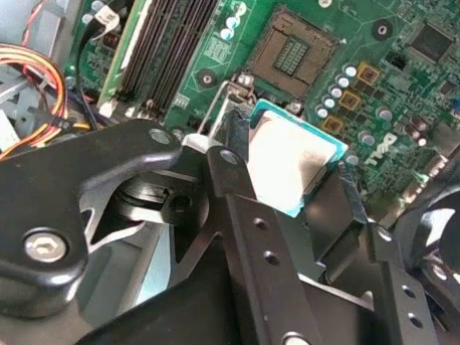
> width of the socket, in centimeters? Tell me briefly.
4.2 cm wide.
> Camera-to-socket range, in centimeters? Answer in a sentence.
Its depth is about 23.2 cm.
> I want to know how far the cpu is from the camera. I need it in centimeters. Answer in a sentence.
It's about 14.9 cm away.
